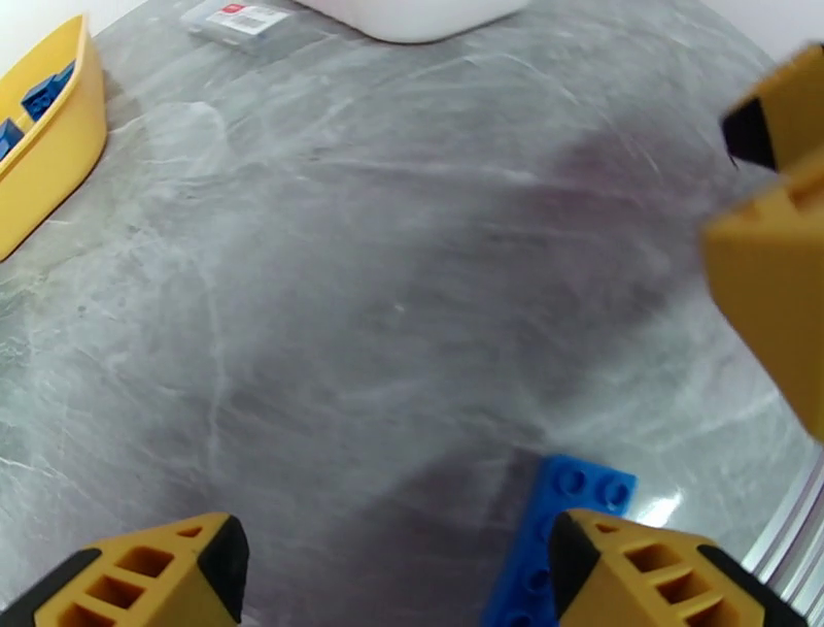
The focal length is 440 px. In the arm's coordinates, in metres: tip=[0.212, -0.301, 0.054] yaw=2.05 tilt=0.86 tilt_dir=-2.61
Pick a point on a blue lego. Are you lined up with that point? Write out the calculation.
Blue lego: at (568, 484)
Spot straight below the gripper: (414, 520)
Offset right in the image ≈ 0.048 m
Offset up in the image ≈ 0.010 m
Image right, in the arm's axes = (cos(yaw), sin(yaw)) = (cos(2.05), sin(2.05)) = (-0.461, 0.887)
Image up, in the arm's axes = (-sin(yaw), cos(yaw)) = (-0.887, -0.461)
Move = offset right · image right + offset up · image up = 0.048 · (-0.461, 0.887) + 0.010 · (-0.887, -0.461) = (-0.031, 0.038) m
New position = tip + move = (0.212, -0.301) + (-0.031, 0.038) = (0.181, -0.263) m
Distance to move = √((-0.031)² + 0.038²) = 0.049 m
Lined up (within 0.02 m)? 0.049 ≥ 0.02, so no
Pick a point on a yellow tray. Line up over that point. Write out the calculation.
Yellow tray: at (53, 160)
Spot straight below the gripper: (414, 520)
Offset right in the image ≈ -0.208 m
Offset up in the image ≈ 0.163 m
Image right, in the arm's axes = (cos(yaw), sin(yaw)) = (cos(2.05), sin(2.05)) = (-0.461, 0.887)
Image up, in the arm's axes = (-sin(yaw), cos(yaw)) = (-0.887, -0.461)
Move = offset right · image right + offset up · image up = -0.208 · (-0.461, 0.887) + 0.163 · (-0.887, -0.461) = (-0.049, -0.260) m
New position = tip + move = (0.212, -0.301) + (-0.049, -0.260) = (0.163, -0.561) m
Distance to move = √((-0.049)² + (-0.260)²) = 0.265 m
Lined up already (within 0.02 m)? 0.265 ≥ 0.02, so no
